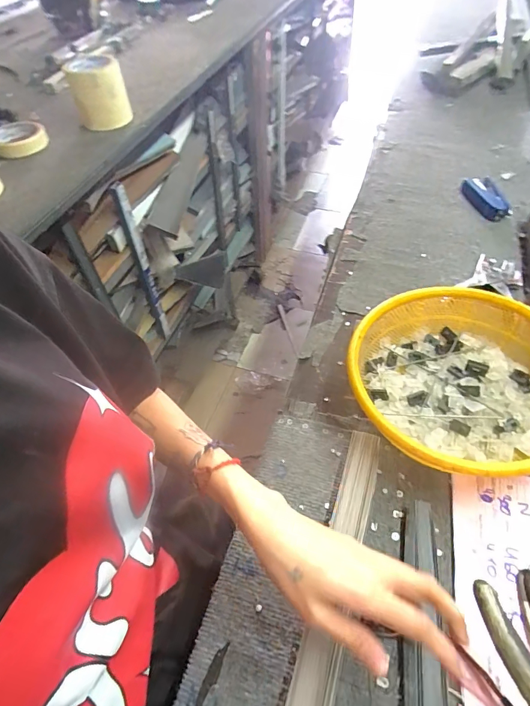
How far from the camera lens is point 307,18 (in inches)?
58.99

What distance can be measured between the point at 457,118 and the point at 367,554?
0.981m

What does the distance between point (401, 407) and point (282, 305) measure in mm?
1439

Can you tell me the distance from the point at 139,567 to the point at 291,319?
1.561 meters

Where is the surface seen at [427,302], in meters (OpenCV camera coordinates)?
(0.204, -0.064, 0.496)

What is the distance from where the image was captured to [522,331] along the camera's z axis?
458 mm

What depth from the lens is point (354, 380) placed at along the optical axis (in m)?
0.408

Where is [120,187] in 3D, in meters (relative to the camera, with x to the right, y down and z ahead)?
(-0.282, -0.324, 0.773)

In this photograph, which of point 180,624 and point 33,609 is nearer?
point 33,609

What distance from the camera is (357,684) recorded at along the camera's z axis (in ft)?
1.041

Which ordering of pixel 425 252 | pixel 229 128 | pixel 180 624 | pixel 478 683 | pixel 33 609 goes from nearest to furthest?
1. pixel 33 609
2. pixel 478 683
3. pixel 180 624
4. pixel 425 252
5. pixel 229 128

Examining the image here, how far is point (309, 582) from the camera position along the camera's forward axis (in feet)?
0.870

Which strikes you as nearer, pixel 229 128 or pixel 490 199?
pixel 490 199

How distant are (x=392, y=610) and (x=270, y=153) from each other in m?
1.549

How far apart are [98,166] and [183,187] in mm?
336

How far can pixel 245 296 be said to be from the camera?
6.125 ft

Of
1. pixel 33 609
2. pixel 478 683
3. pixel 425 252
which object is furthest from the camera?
pixel 425 252

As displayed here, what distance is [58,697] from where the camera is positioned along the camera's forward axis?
194 mm

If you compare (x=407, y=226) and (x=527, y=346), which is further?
(x=407, y=226)

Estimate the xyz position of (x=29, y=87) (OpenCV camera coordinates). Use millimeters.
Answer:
(-506, -570, 846)

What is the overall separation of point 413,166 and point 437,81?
349 millimetres

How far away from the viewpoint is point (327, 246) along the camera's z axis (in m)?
0.677

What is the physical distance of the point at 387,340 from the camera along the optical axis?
50.3 centimetres
